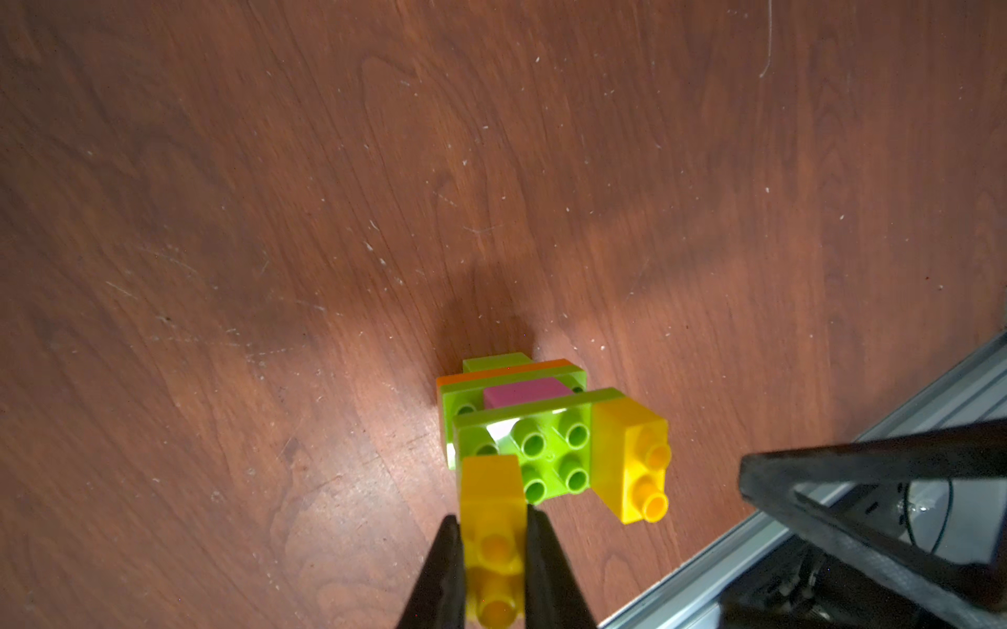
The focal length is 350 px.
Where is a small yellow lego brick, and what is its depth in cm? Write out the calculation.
Location: (631, 453)
Opposite edges: (591, 460), (670, 460)
Apparent size = 670 - 591 = 79 px
Actual size: about 2.5 cm
Distance from the camera = focal length * actual size / apparent size = 350 * 2.5 / 79 = 11.1 cm
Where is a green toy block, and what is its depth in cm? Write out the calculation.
Location: (540, 431)
Opposite edges: (532, 402), (549, 498)
Apparent size = sqrt((549 - 532)^2 + (498 - 402)^2) = 97 px
Actual size: about 3.4 cm
Distance from the camera = focal length * actual size / apparent size = 350 * 3.4 / 97 = 12.3 cm
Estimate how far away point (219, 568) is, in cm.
16.7
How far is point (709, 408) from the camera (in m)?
0.237
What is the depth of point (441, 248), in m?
0.167
